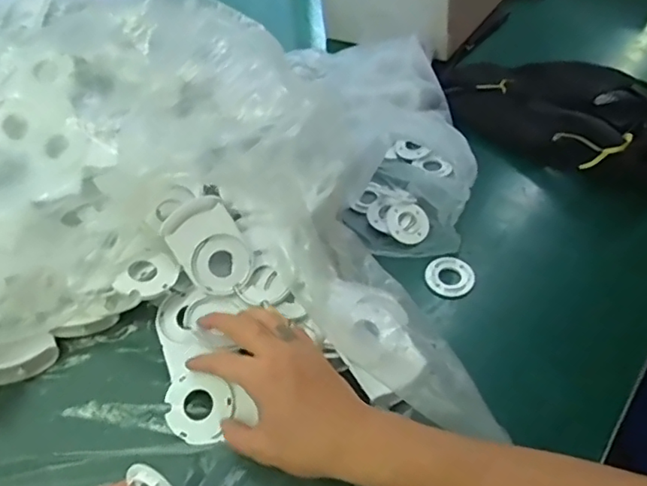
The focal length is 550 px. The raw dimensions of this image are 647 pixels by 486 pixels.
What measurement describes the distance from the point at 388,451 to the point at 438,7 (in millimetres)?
570

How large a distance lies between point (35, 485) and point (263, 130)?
0.314 m

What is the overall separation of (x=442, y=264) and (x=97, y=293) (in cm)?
31.2

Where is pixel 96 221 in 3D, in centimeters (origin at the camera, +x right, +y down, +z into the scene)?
(-20.7, -2.0, 50.4)

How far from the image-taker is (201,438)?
422 millimetres

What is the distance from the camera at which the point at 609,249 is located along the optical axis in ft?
1.766

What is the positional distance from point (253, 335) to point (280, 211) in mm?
118

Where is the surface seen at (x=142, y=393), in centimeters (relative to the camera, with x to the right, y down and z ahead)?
(-14.8, 12.2, 45.0)

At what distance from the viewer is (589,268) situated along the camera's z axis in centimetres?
53.9

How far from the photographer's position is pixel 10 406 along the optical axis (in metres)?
0.452

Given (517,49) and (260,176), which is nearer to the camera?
(260,176)

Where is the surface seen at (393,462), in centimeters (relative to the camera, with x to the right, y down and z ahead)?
(4.4, 13.6, 34.1)

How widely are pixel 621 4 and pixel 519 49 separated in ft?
0.538

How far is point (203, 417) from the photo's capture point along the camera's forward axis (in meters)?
0.431

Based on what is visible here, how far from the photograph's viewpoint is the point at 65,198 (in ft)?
1.661

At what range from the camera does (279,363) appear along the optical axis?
0.375m

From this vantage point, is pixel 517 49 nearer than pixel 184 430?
No

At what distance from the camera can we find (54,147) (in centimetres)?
52.0

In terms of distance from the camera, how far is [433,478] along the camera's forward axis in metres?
0.339

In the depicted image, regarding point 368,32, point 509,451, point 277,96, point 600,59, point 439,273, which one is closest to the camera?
point 509,451

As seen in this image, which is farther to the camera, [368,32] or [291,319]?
[368,32]

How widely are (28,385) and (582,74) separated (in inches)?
26.63

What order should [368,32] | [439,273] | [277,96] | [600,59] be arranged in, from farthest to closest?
[600,59]
[368,32]
[439,273]
[277,96]
